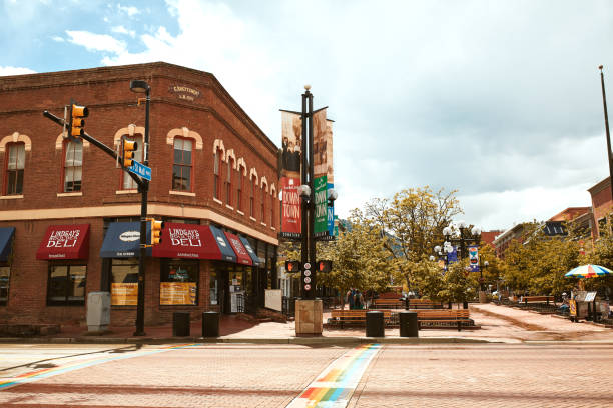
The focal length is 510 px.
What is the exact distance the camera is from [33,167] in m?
24.0

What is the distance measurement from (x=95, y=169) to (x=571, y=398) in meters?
21.4

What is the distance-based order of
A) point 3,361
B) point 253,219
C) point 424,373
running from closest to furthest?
1. point 424,373
2. point 3,361
3. point 253,219

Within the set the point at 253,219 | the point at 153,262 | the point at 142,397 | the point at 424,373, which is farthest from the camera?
the point at 253,219

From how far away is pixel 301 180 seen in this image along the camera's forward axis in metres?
18.5

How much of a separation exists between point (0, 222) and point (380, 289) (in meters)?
19.8

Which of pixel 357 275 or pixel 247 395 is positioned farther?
pixel 357 275

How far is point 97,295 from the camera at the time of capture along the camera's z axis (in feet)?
59.6

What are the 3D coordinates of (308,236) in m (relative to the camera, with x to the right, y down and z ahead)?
(0.05, 1.19, 18.45)

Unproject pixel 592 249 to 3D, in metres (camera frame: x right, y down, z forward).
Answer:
(14.19, 2.26, 25.12)

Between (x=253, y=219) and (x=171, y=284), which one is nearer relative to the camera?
(x=171, y=284)

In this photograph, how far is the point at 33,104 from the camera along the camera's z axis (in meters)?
24.4

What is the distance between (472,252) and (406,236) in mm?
16855

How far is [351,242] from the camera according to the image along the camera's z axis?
72.3 feet

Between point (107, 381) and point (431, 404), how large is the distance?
5.49 m

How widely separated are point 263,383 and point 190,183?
52.8 ft

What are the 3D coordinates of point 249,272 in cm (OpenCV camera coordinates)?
(-329, 399, 2944)

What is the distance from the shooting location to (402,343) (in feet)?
52.2

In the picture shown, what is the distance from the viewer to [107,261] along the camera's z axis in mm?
22062

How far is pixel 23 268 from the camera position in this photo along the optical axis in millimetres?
23250

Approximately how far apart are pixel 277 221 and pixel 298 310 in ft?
63.1

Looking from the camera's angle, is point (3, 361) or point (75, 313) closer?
point (3, 361)

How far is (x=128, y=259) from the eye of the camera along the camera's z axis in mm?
22109
